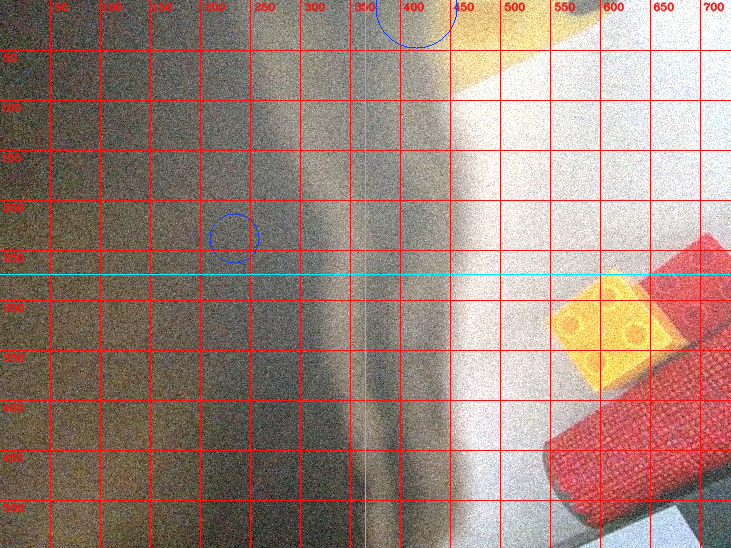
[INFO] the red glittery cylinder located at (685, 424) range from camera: 180mm.
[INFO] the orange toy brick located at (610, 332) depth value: 182mm.
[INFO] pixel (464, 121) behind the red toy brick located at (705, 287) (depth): 106mm.
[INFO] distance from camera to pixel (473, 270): 287mm.
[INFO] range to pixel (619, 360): 179mm.
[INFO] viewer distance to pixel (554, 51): 275mm.
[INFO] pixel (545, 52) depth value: 278mm.
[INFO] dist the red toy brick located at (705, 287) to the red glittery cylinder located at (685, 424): 54mm.
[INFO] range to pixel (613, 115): 251mm.
